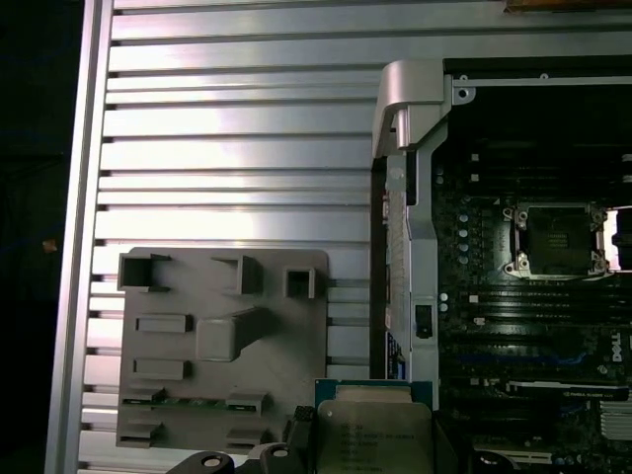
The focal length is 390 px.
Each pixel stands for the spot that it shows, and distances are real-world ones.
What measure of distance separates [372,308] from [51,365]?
1323mm

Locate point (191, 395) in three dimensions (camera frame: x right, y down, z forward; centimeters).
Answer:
(-12.8, 15.7, 40.0)

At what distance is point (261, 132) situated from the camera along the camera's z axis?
430 millimetres

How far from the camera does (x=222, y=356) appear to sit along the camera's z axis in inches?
10.45

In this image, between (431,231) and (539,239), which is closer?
(431,231)

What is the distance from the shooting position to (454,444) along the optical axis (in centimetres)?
12.1

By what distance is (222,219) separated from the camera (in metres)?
0.426

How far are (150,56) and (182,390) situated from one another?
37.7cm

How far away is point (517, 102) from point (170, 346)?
0.382 m

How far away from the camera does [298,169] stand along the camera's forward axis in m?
0.423

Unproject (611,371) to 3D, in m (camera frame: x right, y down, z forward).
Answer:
(0.272, 0.118, 0.355)

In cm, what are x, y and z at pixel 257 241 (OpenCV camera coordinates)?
(-6.2, -0.1, 42.0)

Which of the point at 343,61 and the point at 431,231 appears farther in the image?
the point at 343,61

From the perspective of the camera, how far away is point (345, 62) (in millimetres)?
427

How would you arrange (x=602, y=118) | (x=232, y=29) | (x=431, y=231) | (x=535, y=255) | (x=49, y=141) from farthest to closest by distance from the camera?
(x=49, y=141)
(x=232, y=29)
(x=535, y=255)
(x=602, y=118)
(x=431, y=231)

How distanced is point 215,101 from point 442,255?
0.297 metres

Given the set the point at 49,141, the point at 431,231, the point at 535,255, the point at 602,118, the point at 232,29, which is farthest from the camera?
the point at 49,141

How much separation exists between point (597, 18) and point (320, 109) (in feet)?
1.003

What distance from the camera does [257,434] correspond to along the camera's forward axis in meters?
0.378

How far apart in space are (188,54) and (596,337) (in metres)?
0.515

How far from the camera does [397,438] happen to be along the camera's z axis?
139 millimetres

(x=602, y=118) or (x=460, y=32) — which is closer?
(x=602, y=118)

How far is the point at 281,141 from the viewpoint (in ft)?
1.401
